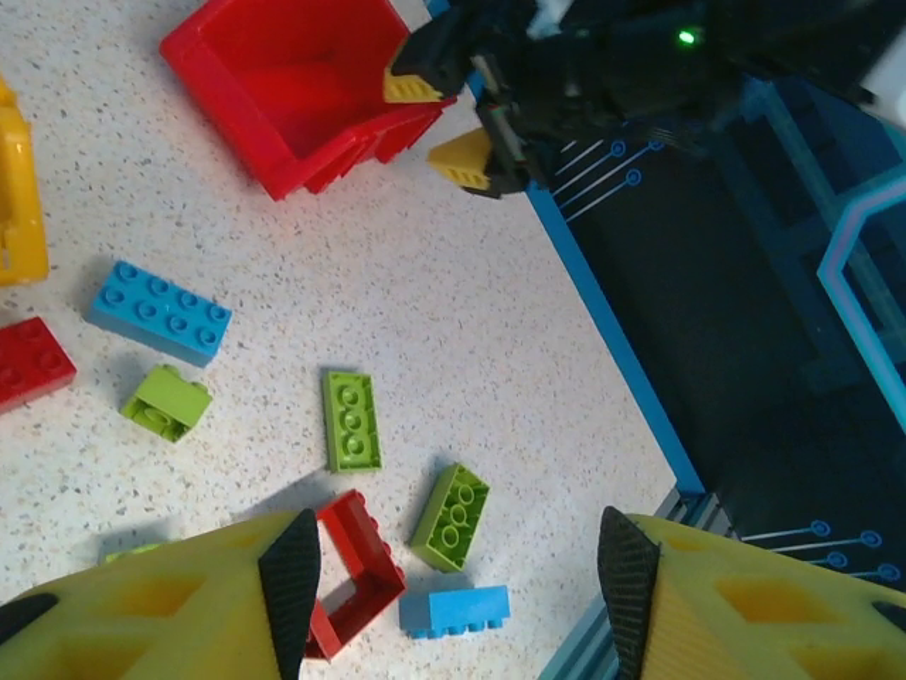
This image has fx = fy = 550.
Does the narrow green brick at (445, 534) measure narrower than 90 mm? Yes
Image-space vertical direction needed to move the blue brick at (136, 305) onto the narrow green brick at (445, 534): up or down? Down
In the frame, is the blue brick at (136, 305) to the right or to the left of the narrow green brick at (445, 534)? Left
